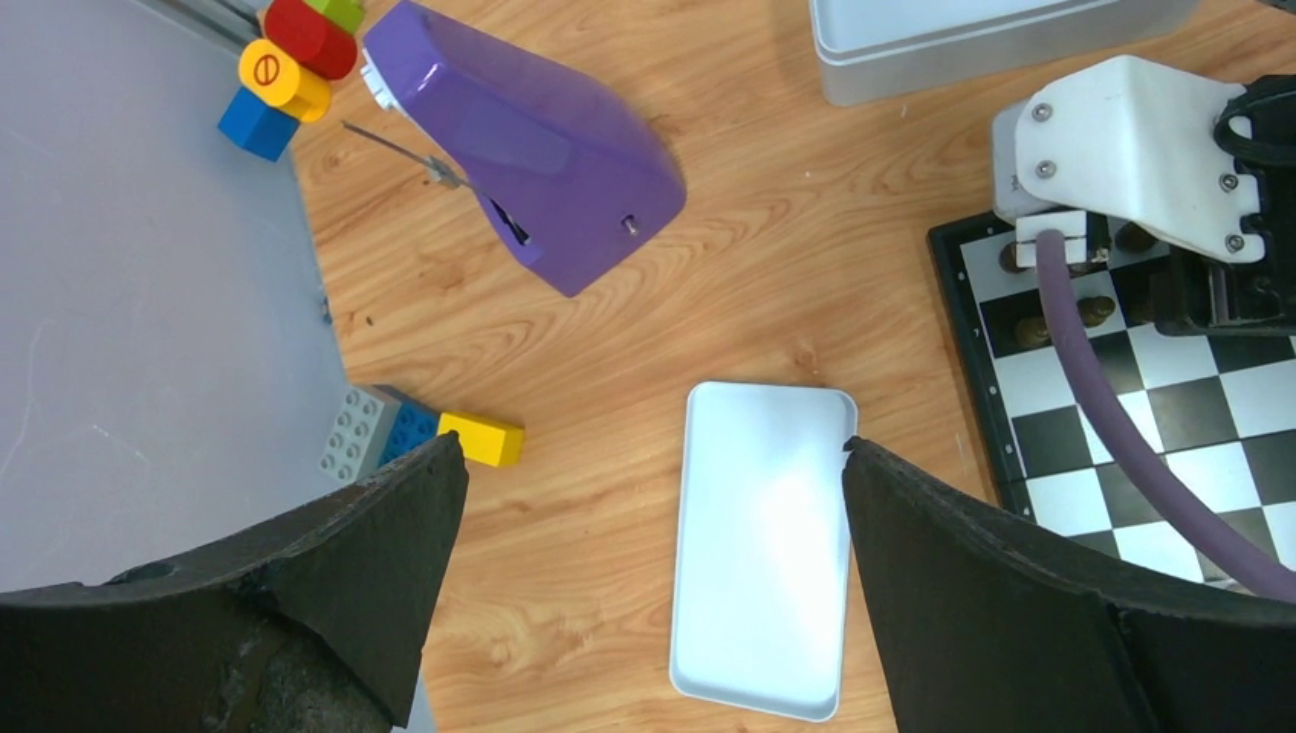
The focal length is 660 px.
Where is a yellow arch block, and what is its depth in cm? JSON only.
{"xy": [289, 87], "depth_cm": 48.1}
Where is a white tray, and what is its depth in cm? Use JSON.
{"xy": [763, 556], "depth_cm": 39.3}
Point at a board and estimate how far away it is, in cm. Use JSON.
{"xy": [1203, 385], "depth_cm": 32.0}
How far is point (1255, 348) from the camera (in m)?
0.314
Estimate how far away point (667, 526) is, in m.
0.415
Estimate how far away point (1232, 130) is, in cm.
20.7
